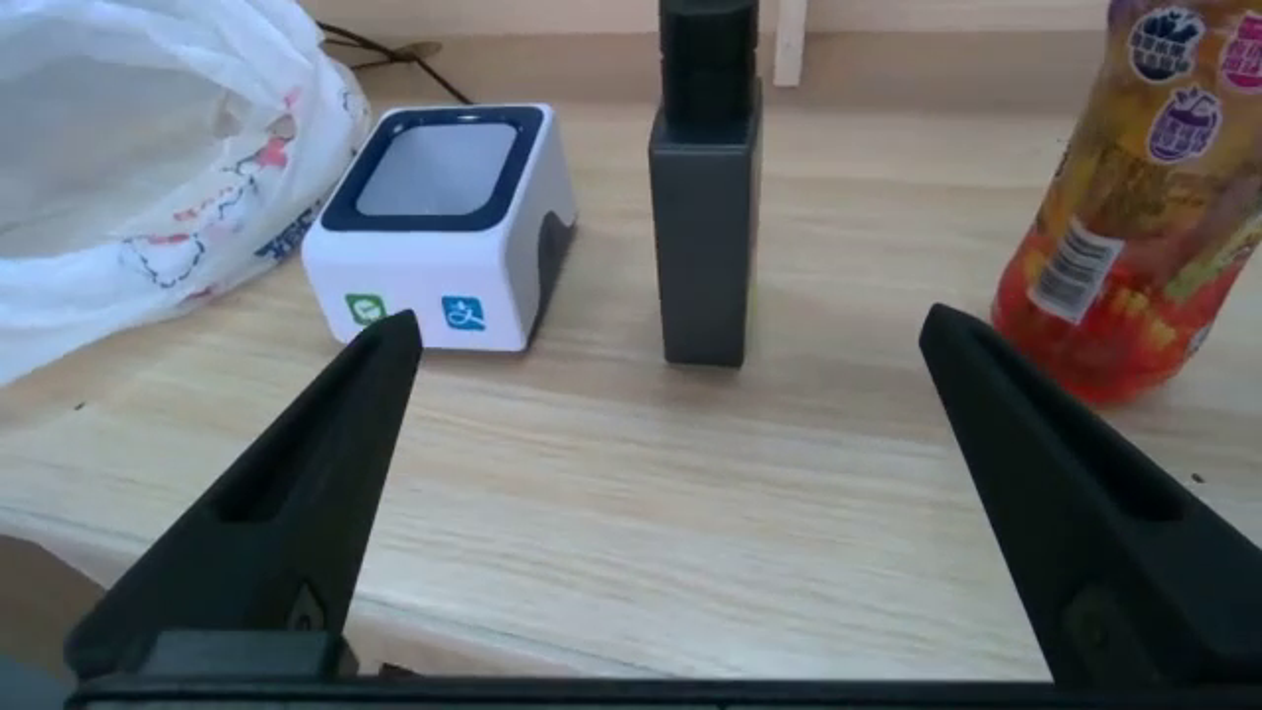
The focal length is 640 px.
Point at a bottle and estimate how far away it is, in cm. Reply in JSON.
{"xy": [706, 125], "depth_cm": 21.1}
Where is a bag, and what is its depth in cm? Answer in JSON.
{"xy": [186, 115], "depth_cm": 49.9}
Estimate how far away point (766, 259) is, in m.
0.32
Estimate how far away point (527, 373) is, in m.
0.28
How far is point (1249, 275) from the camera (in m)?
0.28
